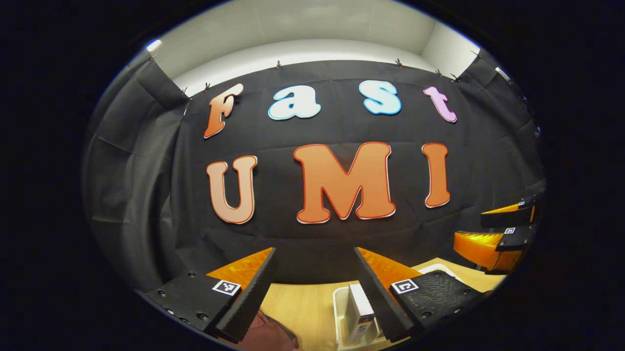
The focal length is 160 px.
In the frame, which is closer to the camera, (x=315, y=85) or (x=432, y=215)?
(x=432, y=215)

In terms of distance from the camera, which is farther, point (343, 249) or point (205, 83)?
point (205, 83)

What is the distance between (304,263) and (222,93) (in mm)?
1143

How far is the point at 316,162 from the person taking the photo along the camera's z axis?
602 mm

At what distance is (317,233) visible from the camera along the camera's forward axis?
57.0cm

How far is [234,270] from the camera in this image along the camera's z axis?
0.296 ft

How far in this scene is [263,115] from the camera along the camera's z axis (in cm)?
66.5

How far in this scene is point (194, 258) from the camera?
539 mm

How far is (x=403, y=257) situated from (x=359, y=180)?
48.7 cm

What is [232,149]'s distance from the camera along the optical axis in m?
0.657

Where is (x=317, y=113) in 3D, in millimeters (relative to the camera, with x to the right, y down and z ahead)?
(27, -331, 648)

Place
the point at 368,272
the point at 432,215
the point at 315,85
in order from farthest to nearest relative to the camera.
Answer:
the point at 315,85 > the point at 432,215 > the point at 368,272

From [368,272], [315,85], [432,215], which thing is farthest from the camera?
[315,85]

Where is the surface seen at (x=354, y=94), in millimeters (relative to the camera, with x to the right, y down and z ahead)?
(205, -455, 633)

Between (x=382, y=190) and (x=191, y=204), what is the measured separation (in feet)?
3.115

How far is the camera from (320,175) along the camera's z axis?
59.3cm

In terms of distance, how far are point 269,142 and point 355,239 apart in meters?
0.578

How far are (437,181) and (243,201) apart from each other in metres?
0.856

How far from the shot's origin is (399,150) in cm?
57.6

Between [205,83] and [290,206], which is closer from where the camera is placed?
[290,206]

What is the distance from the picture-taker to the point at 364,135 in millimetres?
603

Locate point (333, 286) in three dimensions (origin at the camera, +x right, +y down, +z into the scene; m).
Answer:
(0.100, 0.556, 0.538)

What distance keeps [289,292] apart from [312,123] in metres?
0.861
